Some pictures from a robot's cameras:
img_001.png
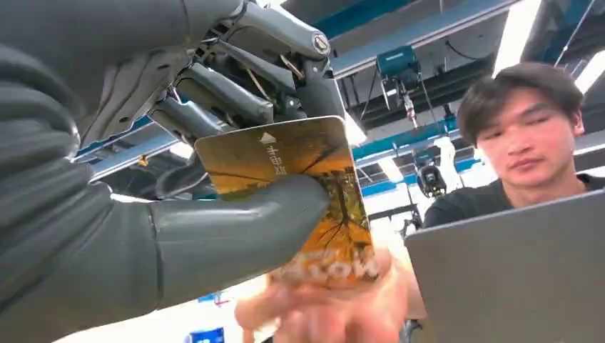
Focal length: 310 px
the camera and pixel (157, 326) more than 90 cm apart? nope
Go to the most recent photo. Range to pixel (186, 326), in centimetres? 56.0
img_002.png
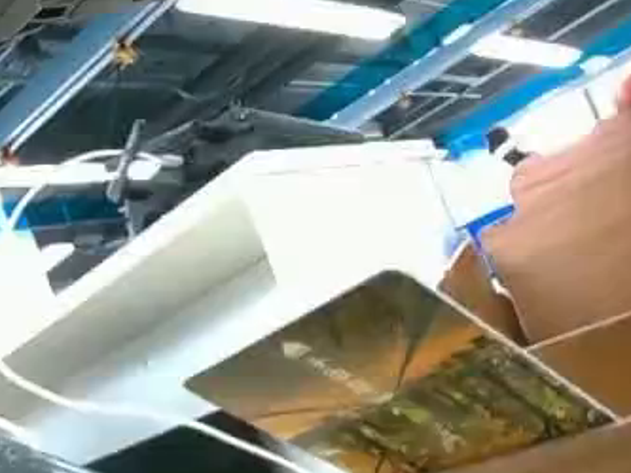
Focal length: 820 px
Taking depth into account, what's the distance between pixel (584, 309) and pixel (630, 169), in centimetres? 4.4
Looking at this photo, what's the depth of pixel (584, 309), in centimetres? 23.6
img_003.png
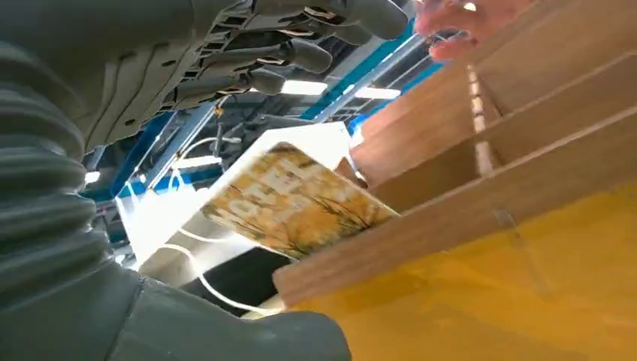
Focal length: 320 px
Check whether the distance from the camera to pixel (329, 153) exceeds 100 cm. nope
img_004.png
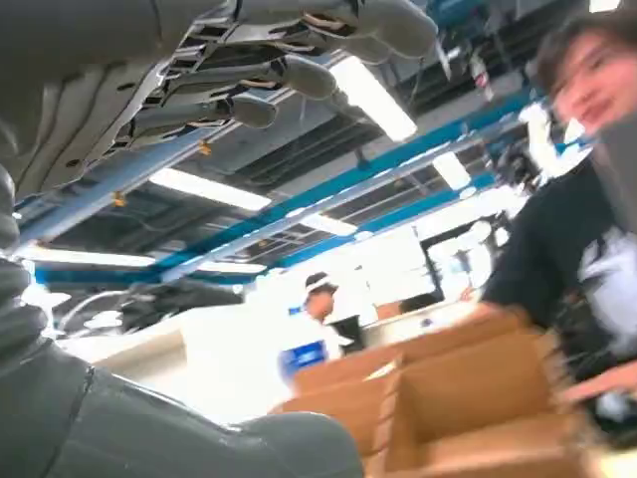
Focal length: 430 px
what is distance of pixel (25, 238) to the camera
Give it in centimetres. 396.8
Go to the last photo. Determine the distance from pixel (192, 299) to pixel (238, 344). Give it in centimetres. 10.0
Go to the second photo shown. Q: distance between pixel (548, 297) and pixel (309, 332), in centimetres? 13.9
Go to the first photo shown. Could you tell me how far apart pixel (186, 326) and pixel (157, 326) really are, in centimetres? 5.1
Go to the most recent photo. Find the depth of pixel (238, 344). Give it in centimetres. 60.6
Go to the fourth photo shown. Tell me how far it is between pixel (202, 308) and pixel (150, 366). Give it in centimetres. 29.1
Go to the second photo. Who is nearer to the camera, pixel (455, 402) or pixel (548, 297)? pixel (455, 402)
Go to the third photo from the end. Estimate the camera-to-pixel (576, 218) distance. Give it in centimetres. 23.5
